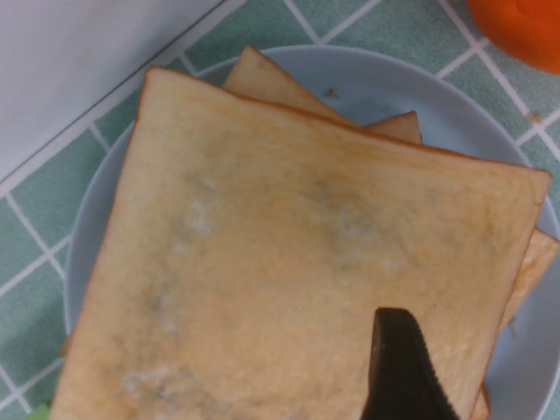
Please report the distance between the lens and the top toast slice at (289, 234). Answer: 16.6cm or so.
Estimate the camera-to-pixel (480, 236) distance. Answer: It's roughly 16.3cm from the lens.
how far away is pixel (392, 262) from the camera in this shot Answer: 16.5cm.
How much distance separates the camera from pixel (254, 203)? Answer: About 16.7cm from the camera.
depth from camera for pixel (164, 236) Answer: About 16.8cm from the camera.
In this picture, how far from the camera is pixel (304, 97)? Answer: Estimated at 18.8cm.
